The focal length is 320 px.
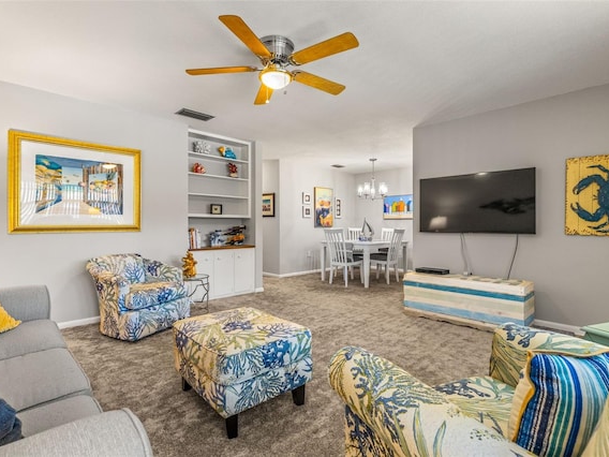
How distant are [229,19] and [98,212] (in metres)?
2.83

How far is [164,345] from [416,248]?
3.40m

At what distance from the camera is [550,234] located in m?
3.52

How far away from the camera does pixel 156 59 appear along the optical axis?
2.60m

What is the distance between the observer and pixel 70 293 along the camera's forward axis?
3.38 meters

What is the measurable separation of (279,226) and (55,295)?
408cm

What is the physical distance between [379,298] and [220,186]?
3010mm

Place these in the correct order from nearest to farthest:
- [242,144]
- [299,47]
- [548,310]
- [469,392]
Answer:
[469,392]
[299,47]
[548,310]
[242,144]

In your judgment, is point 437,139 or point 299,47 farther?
point 437,139

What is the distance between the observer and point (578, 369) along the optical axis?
706mm

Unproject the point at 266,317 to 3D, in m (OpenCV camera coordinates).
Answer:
(-0.25, 0.58, 2.11)

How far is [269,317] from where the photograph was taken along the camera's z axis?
2.11 m

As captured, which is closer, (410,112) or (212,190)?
(410,112)

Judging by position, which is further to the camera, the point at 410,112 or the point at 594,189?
the point at 410,112

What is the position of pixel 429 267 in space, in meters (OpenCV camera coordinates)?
(1.63, 0.51, 4.27)

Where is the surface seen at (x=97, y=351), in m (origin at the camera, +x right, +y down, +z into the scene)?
(-1.78, 1.05, 2.71)

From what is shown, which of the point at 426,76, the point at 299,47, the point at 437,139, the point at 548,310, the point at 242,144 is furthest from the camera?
the point at 242,144

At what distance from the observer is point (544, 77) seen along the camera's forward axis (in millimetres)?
3041

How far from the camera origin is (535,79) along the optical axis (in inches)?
121

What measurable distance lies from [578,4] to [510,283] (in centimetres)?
239

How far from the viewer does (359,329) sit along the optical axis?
131 inches

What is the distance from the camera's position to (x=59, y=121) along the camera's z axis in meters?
3.31

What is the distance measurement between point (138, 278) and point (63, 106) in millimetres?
1973
